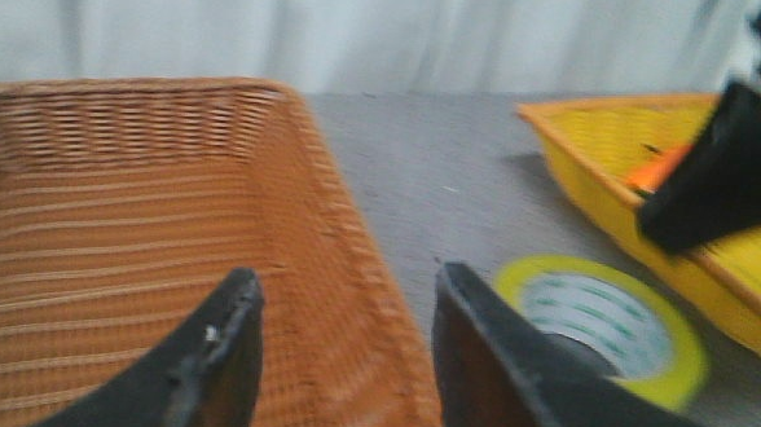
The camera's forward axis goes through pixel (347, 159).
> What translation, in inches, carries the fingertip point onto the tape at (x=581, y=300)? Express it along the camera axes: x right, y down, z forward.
5.6, 2.1, 10.7
